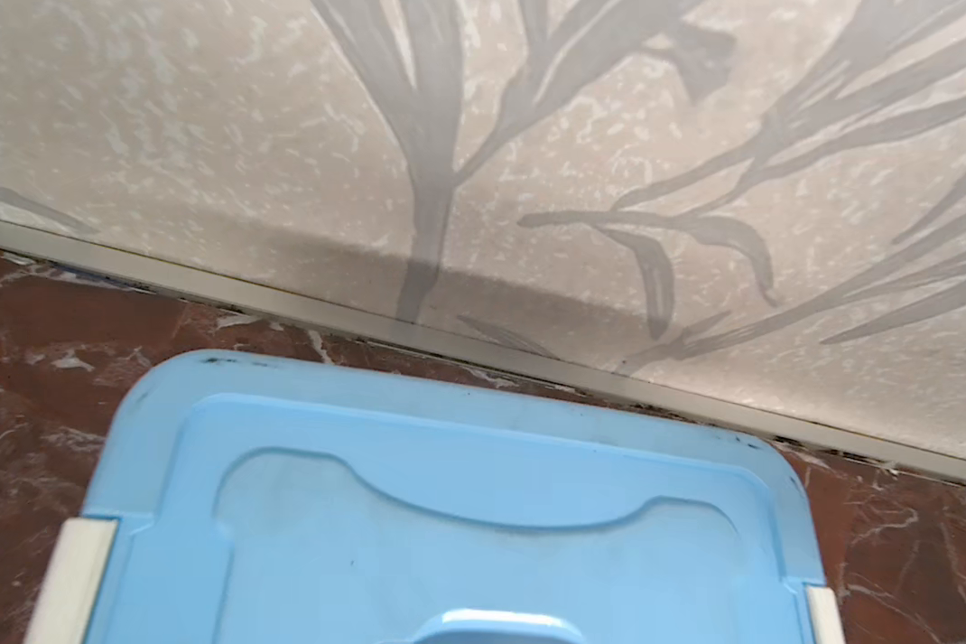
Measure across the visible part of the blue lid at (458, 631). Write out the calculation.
True size ≈ 30.0 cm
Opposite edges: (89, 627), (811, 636)
Apparent size = √((811 - 89)² + (636 - 627)²) = 722 px
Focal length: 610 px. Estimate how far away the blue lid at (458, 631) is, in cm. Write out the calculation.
Depth = focal length · true size / apparent size = 610 · 30.0 / 722 = 25.3 cm
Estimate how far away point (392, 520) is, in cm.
25.4
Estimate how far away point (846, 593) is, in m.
0.515
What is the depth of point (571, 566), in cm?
26.7
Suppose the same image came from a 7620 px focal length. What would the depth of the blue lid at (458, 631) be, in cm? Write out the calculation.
Depth = focal length · true size / apparent size = 7620 · 30.0 / 722 = 316.6 cm
